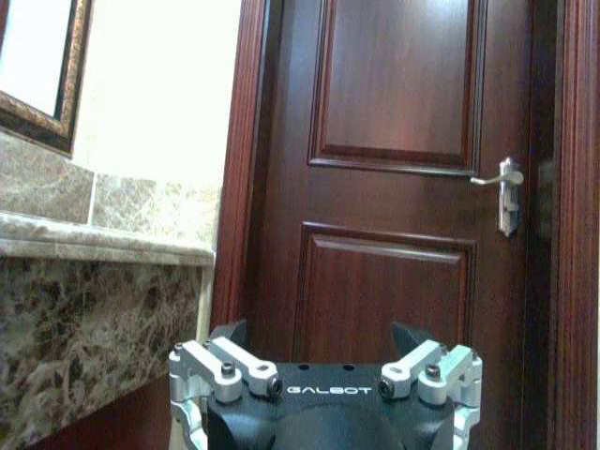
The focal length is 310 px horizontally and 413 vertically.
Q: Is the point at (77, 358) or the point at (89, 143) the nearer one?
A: the point at (77, 358)
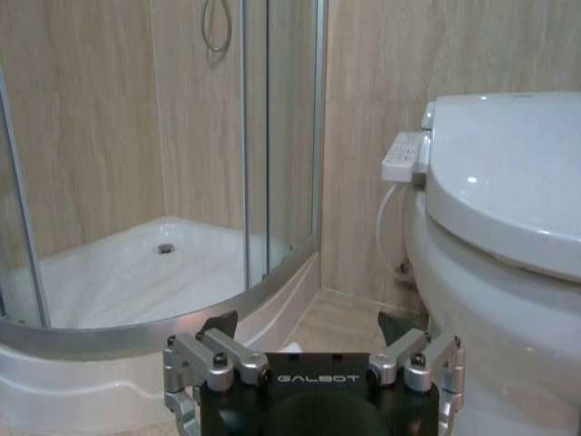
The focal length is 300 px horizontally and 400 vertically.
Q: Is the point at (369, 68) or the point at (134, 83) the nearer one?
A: the point at (369, 68)
